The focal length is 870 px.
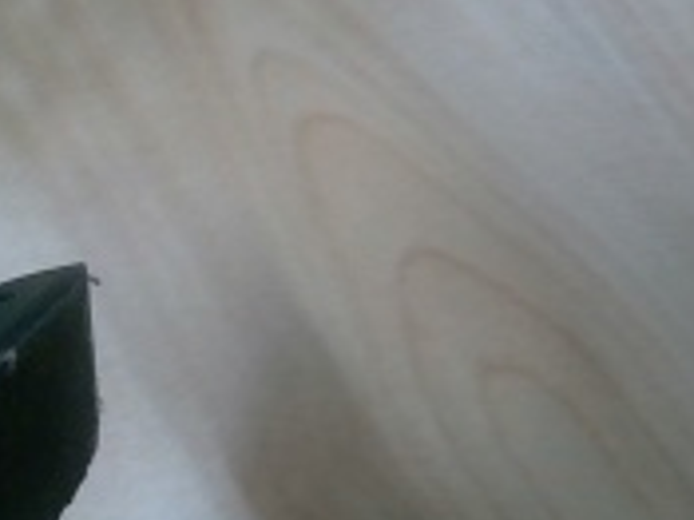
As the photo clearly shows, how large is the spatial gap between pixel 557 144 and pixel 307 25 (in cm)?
4.8

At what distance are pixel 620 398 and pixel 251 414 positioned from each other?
0.056 meters

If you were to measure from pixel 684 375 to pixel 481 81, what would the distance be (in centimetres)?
5.7

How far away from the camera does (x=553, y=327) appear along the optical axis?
13.2 centimetres

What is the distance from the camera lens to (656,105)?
0.139m

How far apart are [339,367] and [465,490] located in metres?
0.027

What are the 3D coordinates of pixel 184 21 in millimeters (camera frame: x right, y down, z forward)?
(-29, -42, 153)

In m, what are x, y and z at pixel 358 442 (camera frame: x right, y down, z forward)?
(0.002, 0.028, 0.130)

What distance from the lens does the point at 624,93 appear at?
0.140 meters

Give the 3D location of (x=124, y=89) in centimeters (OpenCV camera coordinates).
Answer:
(-3.9, -3.0, 15.1)

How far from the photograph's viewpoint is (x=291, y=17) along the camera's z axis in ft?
0.495

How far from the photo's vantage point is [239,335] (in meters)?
0.137

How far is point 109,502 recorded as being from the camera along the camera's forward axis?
0.435 feet

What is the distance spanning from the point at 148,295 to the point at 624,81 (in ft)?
0.278

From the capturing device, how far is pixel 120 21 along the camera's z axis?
0.155 metres

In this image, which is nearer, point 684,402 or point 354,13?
point 684,402

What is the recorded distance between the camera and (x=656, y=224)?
13.4 cm

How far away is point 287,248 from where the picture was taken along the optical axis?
14.0 centimetres

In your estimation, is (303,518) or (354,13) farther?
(354,13)

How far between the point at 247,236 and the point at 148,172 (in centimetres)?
2.1
